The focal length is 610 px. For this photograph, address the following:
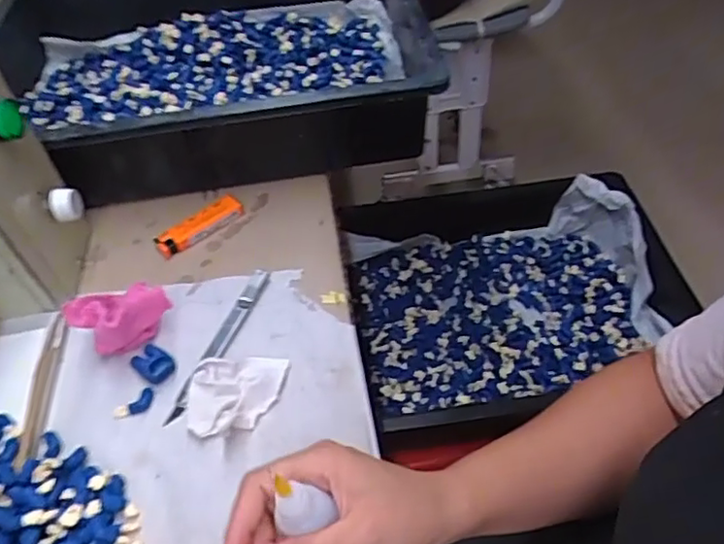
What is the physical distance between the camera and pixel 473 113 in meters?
1.35

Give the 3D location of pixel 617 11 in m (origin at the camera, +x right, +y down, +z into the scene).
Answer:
(0.571, -0.582, 1.361)

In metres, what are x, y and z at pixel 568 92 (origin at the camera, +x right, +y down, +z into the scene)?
(0.516, -0.448, 1.524)

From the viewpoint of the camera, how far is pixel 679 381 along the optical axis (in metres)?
0.37

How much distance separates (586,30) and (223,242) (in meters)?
1.17

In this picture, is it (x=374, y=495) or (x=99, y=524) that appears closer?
(x=374, y=495)

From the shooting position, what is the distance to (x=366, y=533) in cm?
28.5

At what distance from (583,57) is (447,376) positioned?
3.515ft

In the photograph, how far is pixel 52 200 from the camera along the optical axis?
1.563 ft

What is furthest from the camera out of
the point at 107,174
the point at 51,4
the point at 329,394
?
the point at 51,4

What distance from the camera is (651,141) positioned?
1.72 m

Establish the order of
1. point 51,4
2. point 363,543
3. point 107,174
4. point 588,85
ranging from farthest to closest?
1. point 588,85
2. point 51,4
3. point 107,174
4. point 363,543

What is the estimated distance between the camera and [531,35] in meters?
1.25

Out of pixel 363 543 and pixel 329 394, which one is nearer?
pixel 363 543

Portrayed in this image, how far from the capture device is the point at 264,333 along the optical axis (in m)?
0.46

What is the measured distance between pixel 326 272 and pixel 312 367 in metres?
0.09

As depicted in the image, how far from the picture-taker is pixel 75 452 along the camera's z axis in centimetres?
39.9

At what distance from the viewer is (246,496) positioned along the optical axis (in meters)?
0.29

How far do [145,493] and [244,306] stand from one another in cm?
14.9

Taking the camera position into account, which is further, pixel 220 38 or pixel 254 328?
pixel 220 38

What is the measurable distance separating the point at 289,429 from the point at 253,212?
8.65 inches

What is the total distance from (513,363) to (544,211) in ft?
0.76

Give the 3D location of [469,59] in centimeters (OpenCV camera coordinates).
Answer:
(21.6, -42.8, 123.0)
